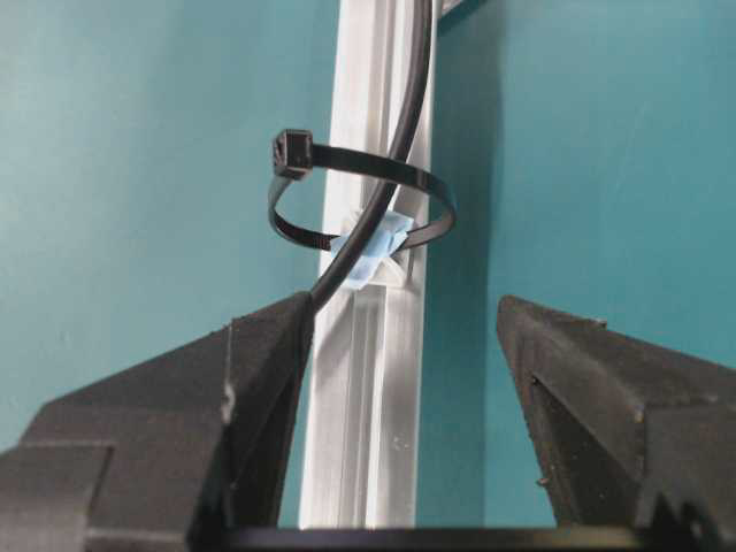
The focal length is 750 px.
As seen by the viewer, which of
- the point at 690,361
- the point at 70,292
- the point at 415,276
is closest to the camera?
the point at 690,361

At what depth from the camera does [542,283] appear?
23.3 cm

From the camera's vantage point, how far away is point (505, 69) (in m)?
0.253

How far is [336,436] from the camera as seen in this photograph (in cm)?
20.8

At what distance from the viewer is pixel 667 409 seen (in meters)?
0.083

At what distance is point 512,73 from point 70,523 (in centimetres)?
22.3

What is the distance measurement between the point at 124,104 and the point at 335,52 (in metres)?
0.073

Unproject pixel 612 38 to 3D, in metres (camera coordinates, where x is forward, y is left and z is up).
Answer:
(0.254, -0.085, 0.084)

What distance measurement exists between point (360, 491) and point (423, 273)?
0.063m

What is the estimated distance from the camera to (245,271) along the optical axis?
0.769ft

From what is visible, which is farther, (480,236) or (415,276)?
(480,236)

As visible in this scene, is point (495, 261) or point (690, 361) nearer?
point (690, 361)

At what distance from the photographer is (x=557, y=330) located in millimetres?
118

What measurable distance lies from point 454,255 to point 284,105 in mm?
76

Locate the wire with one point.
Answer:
(403, 127)

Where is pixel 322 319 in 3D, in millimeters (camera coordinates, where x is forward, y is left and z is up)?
(216, 12, -9)

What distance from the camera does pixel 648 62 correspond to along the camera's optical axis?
0.251 m

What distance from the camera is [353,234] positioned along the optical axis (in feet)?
0.627
